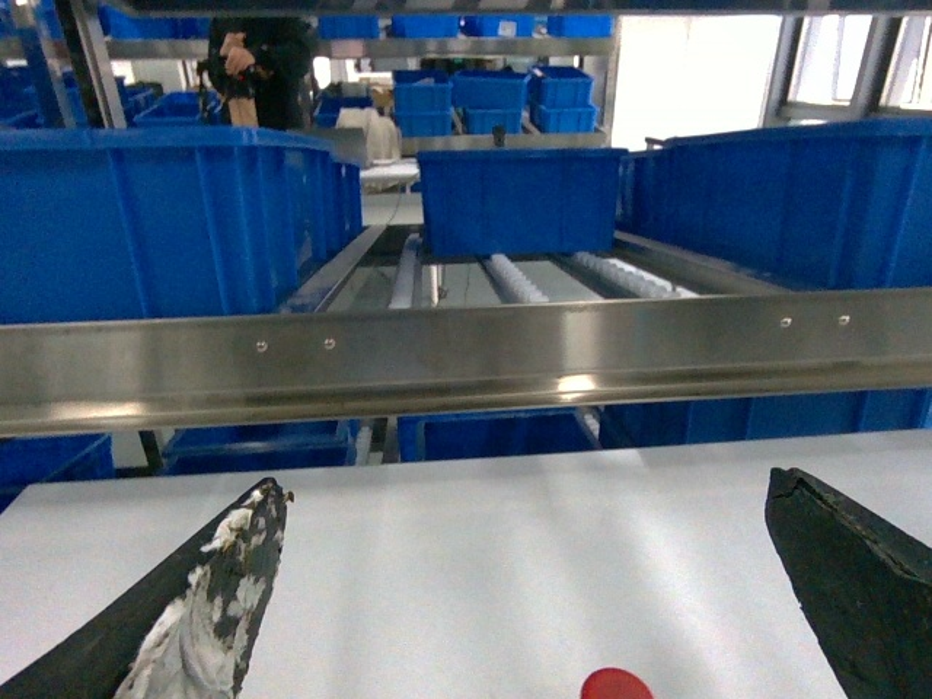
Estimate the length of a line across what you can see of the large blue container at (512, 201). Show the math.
Real span ≈ 32.2 cm
Opposite edges: (425, 203), (615, 200)
Apparent span = √((615 - 425)² + (203 - 200)²) = 190 px
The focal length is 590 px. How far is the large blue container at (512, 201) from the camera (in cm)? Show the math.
Distance from the camera = focal length · real span / apparent span = 590 · 32.2 / 190 = 100.0 cm
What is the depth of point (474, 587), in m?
0.453
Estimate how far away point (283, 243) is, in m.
0.572
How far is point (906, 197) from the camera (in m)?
0.528
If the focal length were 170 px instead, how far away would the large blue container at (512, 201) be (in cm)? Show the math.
Distance from the camera = focal length · real span / apparent span = 170 · 32.2 / 190 = 28.8 cm
